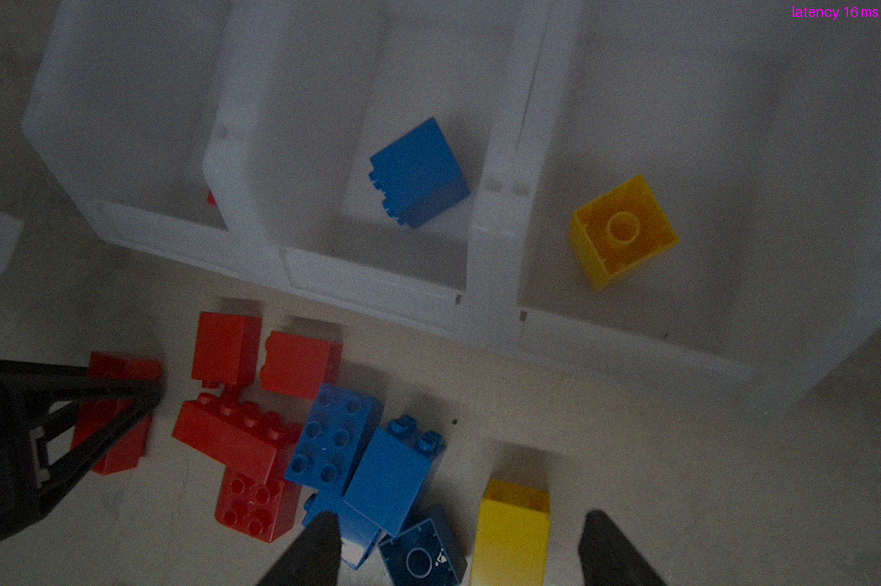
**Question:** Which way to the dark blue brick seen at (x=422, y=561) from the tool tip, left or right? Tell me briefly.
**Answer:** Left, that's it.

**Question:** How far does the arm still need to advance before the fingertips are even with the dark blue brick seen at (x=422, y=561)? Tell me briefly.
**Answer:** Around 6.3 cm forward.

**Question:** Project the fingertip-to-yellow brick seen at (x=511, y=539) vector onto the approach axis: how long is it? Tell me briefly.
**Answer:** Something like 5.3 cm.

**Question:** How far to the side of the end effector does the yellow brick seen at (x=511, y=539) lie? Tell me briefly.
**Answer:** I'd say 2.4 cm to the right.

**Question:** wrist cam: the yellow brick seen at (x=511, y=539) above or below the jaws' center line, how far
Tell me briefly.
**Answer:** Go 7.7 cm down.

